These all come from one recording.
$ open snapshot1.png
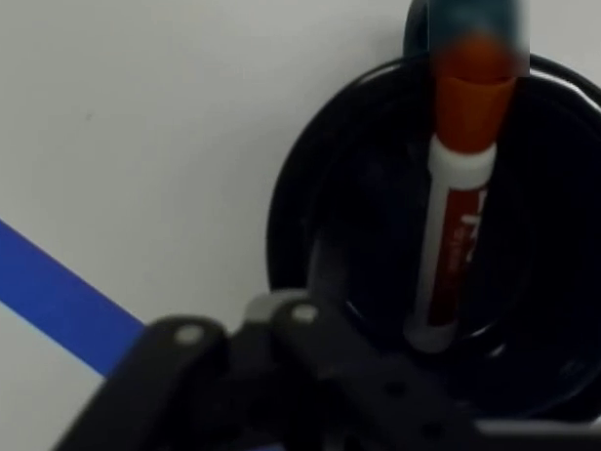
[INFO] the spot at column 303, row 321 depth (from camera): 0.121 m.
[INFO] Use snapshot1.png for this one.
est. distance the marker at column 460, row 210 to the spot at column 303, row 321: 0.071 m.
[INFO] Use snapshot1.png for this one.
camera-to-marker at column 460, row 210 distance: 0.177 m.
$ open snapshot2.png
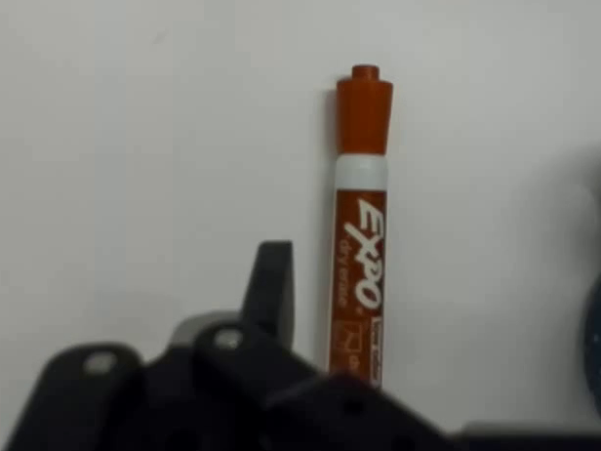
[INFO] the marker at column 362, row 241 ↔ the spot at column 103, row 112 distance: 0.091 m.
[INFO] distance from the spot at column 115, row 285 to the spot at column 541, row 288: 0.145 m.
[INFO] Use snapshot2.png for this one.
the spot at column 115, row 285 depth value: 0.229 m.
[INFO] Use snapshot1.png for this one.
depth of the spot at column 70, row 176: 0.271 m.
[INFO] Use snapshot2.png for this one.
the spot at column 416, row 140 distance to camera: 0.241 m.
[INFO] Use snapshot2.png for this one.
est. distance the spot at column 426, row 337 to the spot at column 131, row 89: 0.127 m.
